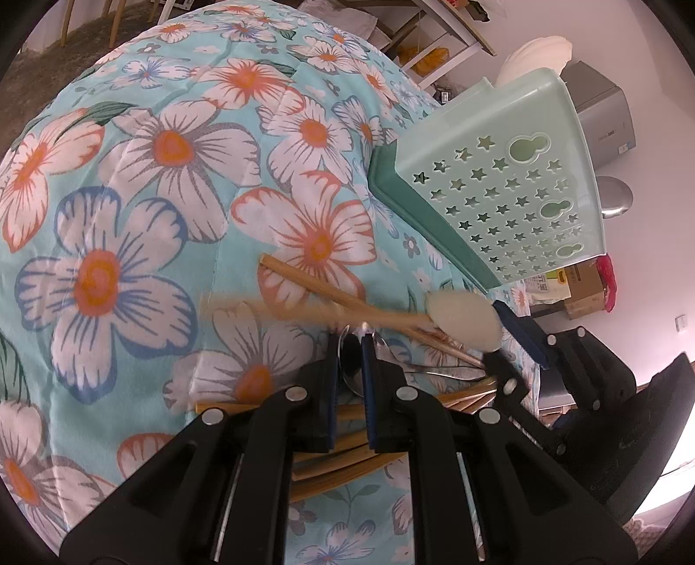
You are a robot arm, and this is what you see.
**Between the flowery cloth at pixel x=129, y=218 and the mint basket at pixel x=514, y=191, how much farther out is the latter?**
About 80 mm

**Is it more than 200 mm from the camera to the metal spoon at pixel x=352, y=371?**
No

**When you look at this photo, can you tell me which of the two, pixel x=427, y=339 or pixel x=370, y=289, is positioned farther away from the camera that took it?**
Pixel x=427, y=339

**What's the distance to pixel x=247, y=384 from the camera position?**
About 82 mm

